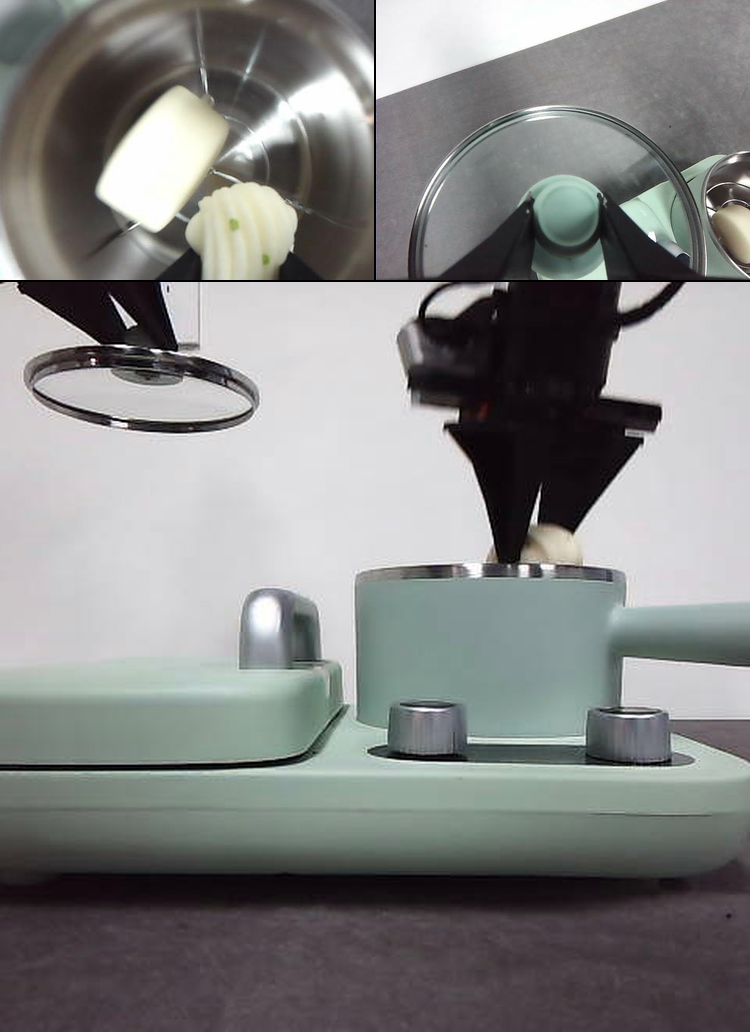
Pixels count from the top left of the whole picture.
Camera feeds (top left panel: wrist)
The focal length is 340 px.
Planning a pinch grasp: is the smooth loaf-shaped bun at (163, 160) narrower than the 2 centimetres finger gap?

No.

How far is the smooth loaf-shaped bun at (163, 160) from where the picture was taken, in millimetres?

137

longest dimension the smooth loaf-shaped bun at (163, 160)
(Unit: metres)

0.062

